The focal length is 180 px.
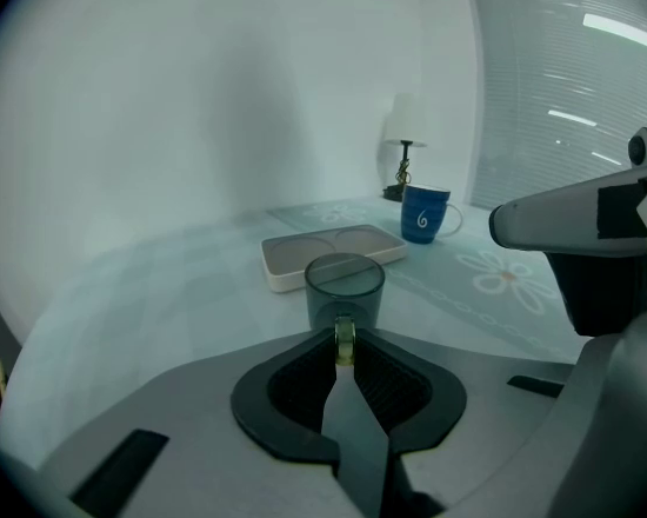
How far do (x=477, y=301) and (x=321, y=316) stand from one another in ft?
0.529

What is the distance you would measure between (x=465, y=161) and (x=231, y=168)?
87.3 cm

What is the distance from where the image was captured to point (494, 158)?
0.469 metres

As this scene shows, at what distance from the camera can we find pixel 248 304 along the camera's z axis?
0.156 m

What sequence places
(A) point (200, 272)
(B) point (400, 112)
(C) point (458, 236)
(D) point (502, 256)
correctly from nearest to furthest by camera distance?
(A) point (200, 272), (D) point (502, 256), (C) point (458, 236), (B) point (400, 112)

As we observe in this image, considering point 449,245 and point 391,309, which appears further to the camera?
point 449,245

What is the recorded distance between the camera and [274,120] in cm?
34.1

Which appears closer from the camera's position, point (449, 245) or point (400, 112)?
point (449, 245)

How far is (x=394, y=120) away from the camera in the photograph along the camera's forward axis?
46.0 centimetres

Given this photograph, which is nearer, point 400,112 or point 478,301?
point 478,301

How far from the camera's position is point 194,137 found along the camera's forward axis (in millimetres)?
267

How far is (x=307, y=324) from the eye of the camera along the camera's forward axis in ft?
0.455

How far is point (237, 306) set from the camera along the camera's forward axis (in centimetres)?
15.3

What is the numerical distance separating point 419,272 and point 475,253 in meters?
0.145

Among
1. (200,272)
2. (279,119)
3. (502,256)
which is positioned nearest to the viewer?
(200,272)

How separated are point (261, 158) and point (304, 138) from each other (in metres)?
0.127

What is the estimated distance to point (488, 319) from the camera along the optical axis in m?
0.125

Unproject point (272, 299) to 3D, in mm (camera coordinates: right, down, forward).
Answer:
(-47, 38, 163)

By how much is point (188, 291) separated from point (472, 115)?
1.021 metres

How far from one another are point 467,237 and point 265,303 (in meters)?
0.384

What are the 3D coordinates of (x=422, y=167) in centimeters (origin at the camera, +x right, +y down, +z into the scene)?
(47.2, -43.4, 70.7)

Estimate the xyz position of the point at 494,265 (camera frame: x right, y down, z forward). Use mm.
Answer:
(261, 16, 204)

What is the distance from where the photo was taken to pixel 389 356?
0.241 feet
